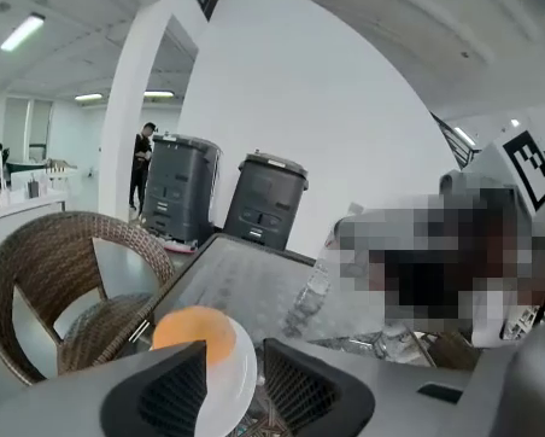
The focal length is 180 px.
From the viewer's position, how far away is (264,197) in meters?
1.479

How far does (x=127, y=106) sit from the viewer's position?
115.6 cm

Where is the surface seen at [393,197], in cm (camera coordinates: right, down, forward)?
(156.6, -31.2, 227.3)

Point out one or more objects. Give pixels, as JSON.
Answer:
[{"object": "food", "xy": [197, 330]}]

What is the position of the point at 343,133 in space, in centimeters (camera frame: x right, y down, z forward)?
(83.5, -99.6, 210.6)

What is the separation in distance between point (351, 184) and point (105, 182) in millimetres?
2627

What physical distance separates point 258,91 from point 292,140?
696 mm

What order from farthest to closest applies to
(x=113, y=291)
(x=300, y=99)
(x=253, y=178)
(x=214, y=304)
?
(x=300, y=99)
(x=253, y=178)
(x=113, y=291)
(x=214, y=304)

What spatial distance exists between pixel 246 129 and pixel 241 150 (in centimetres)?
24.5

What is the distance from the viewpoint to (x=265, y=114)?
6.696 feet

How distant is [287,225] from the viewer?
1531mm

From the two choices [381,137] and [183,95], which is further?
[183,95]

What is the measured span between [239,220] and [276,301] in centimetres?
120.0

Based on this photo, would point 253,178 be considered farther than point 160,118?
No

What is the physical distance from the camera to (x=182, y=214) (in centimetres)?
145.8

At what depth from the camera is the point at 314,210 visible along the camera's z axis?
7.495 feet

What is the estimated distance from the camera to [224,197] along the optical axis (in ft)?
7.213

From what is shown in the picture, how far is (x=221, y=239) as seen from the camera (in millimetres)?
527
